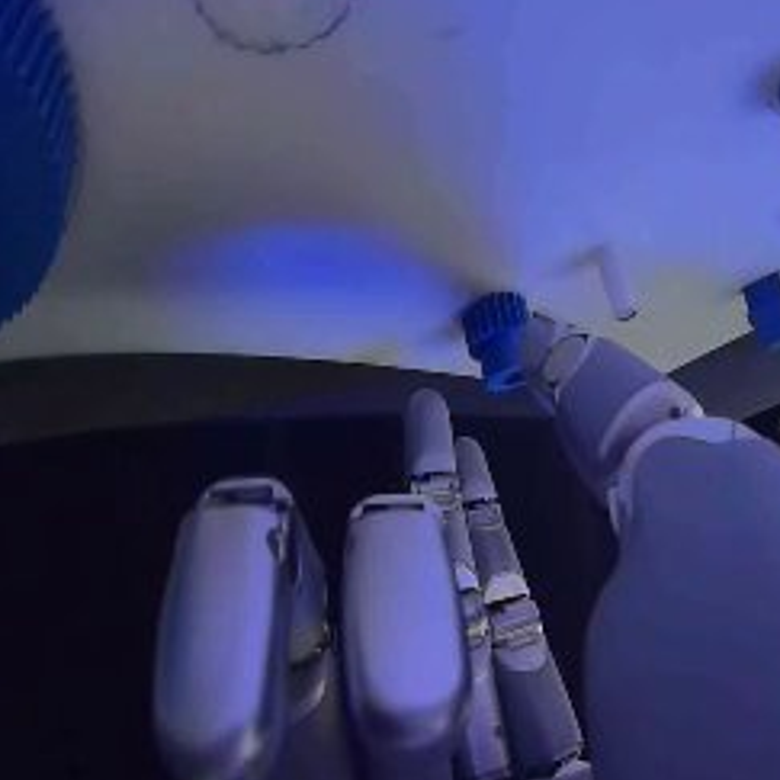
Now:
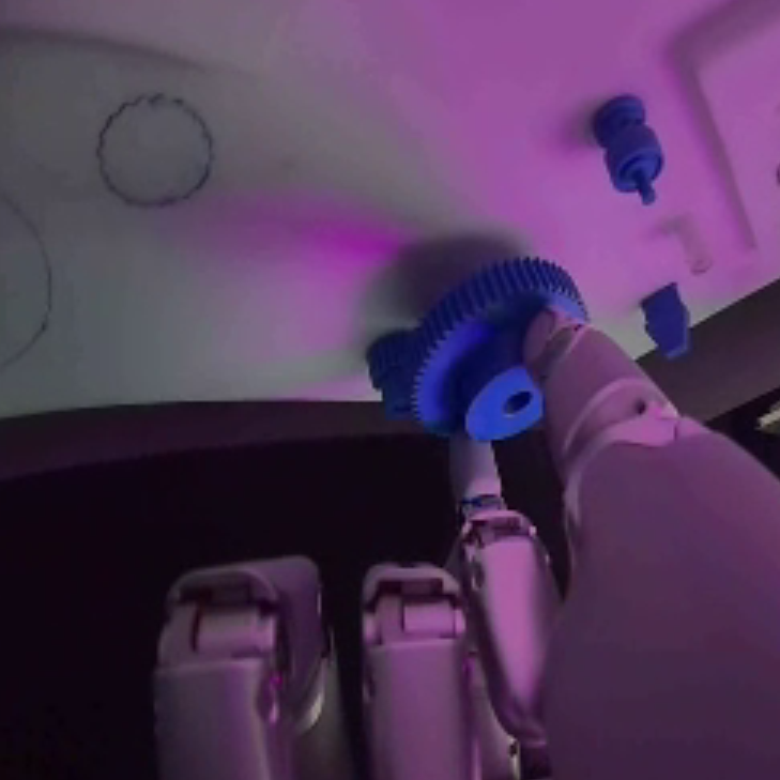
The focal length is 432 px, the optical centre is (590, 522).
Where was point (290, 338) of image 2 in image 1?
[381, 286]
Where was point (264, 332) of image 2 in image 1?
[353, 273]
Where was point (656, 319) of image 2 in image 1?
[759, 306]
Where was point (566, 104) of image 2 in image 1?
[764, 61]
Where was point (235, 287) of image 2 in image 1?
[331, 204]
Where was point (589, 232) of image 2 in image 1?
[729, 206]
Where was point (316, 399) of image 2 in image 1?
[389, 368]
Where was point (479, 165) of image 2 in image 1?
[662, 101]
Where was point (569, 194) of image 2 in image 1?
[730, 158]
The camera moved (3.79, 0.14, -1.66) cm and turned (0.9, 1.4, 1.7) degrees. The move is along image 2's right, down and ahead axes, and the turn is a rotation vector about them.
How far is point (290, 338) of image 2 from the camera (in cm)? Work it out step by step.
In image 1: (381, 286)
Lens distortion: too large to triangulate
Estimated depth ~ 11.3 cm
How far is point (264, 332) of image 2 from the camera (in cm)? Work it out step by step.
In image 1: (353, 273)
Lens distortion: too large to triangulate
Estimated depth ~ 10.4 cm
